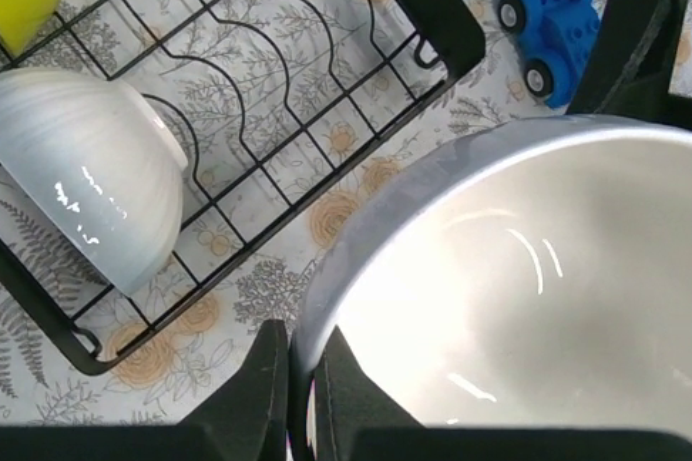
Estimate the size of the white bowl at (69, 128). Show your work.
Actual size ≈ 9.9 cm
Opposite edges: (17, 70), (173, 245)
Size in the image = √((173 − 17)² + (245 − 70)²) = 234 px
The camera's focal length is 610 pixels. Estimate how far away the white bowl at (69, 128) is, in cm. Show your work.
Depth = focal length × actual size / size in the image = 610 × 9.9 / 234 = 25.8 cm
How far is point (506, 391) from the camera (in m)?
0.183
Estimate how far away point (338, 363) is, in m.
0.111
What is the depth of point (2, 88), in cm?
25.0
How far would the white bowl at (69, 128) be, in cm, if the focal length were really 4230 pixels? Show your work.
Depth = focal length × actual size / size in the image = 4230 × 9.9 / 234 = 179.0 cm
